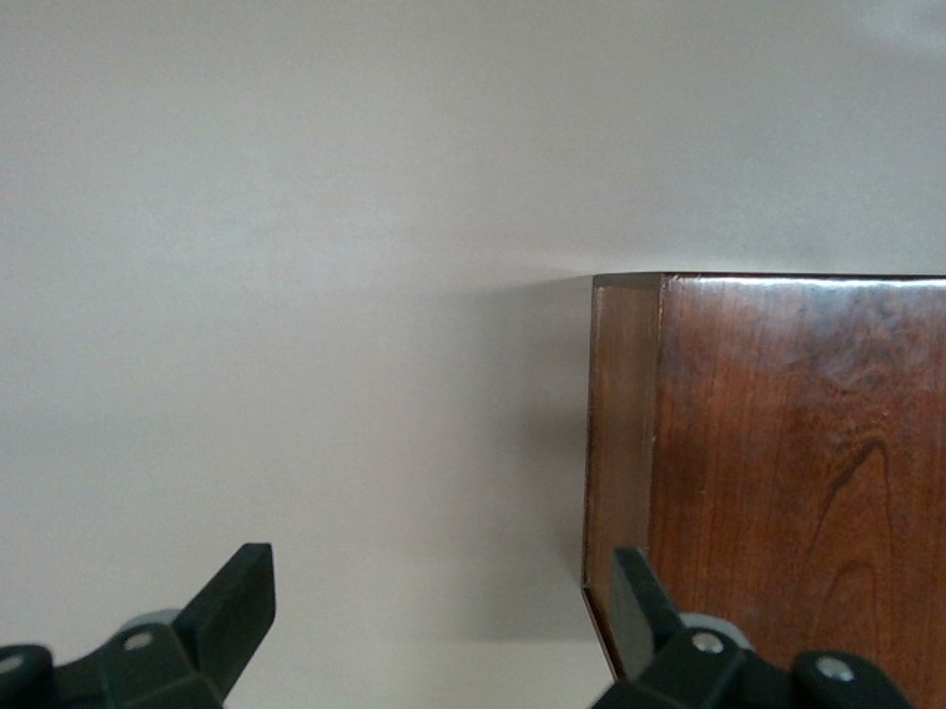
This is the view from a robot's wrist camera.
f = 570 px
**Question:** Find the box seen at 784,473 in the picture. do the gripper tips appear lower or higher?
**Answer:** lower

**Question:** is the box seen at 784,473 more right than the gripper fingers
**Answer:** yes

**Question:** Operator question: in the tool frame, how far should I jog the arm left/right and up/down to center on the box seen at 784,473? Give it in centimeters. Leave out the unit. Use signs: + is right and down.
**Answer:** [22.4, 3.7]

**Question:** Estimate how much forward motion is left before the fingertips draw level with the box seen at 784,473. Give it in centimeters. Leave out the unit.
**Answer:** 23.2

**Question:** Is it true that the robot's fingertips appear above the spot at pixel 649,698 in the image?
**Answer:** yes

